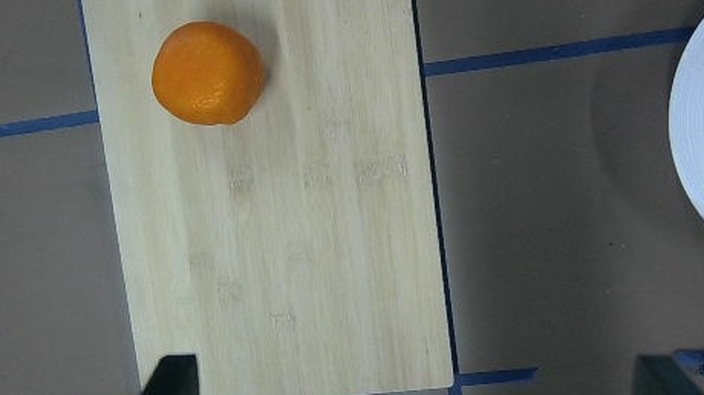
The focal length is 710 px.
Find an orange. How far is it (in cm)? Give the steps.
Location: (208, 74)
Opposite edges: (160, 50), (257, 99)
Size in pixels = sqrt((257 - 160)^2 + (99 - 50)^2) = 109 px
Real size ≈ 7.1 cm
Distance from the camera = focal length * real size / size in pixels = 710 * 7.1 / 109 = 46.2 cm
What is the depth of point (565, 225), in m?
0.53
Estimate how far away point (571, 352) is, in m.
0.54
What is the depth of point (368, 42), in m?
0.52
